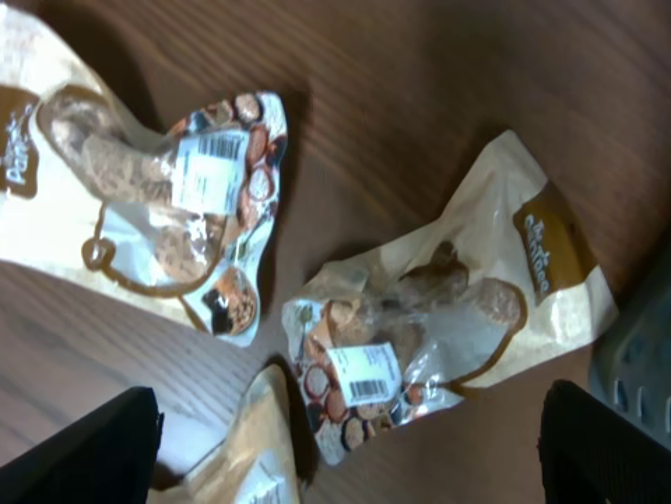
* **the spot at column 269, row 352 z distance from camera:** 31 centimeters
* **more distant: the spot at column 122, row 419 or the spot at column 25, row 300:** the spot at column 25, row 300
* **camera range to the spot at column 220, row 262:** 28 centimeters
